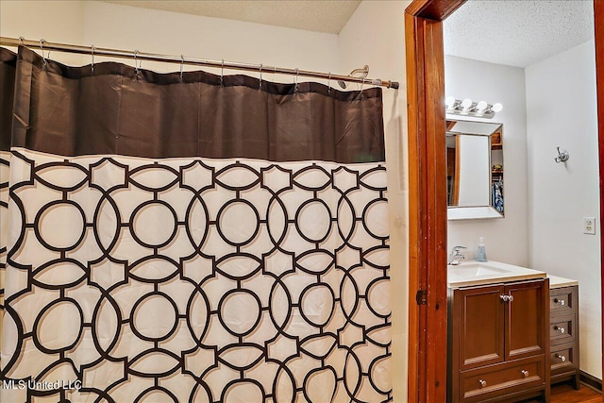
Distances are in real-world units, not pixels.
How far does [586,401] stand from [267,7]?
3.06 meters

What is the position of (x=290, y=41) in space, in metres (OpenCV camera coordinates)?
(-0.08, -1.04, 2.01)

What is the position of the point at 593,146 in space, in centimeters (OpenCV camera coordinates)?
(191, -36, 204)

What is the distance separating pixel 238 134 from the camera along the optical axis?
3.47 ft

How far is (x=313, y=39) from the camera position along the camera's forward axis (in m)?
2.05

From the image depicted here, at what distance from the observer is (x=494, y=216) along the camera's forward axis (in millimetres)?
2473

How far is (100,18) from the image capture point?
1742 mm

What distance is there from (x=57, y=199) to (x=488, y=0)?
2.32 m

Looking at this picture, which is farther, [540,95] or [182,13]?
[540,95]

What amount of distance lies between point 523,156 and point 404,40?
1.92m

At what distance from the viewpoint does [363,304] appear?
3.80 ft

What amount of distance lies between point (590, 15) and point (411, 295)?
205 centimetres

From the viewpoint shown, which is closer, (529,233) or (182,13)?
(182,13)

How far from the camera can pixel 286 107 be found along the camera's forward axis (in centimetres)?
113

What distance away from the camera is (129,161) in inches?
37.7

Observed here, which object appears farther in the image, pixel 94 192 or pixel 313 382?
pixel 313 382

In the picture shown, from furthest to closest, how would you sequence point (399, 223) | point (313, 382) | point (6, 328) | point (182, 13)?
point (182, 13) → point (399, 223) → point (313, 382) → point (6, 328)

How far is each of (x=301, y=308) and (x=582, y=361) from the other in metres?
2.21

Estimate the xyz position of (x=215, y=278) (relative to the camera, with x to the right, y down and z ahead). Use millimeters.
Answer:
(-281, 252, 1011)

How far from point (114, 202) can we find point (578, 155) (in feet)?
9.09

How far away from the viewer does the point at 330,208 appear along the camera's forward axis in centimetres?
113

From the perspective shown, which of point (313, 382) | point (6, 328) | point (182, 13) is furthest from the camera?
point (182, 13)

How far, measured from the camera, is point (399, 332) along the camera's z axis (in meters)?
1.28
